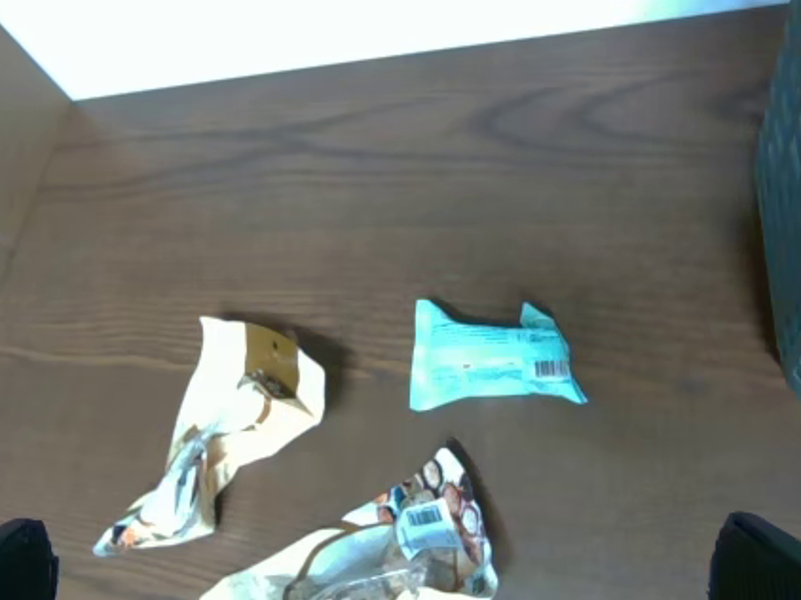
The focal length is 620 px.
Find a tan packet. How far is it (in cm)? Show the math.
Pixel: (253, 397)
Edge pixels: (180, 541), (277, 333)
Span in the image = sqrt((277 - 180)**2 + (541 - 333)**2) = 230 px
Real span ~ 17.7 cm
Distance = focal length * real span / span in the image = 620 * 17.7 / 230 = 47.7 cm
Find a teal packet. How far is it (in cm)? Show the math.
Pixel: (477, 359)
Edge pixels: (414, 355), (568, 355)
Span in the image = 568 - 414 = 154 px
Real span ~ 11.0 cm
Distance = focal length * real span / span in the image = 620 * 11.0 / 154 = 44.3 cm
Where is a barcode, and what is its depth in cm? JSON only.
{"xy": [549, 369], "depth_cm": 42.7}
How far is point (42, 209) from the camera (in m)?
0.721
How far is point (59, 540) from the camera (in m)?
0.541
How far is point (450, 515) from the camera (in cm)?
43.1
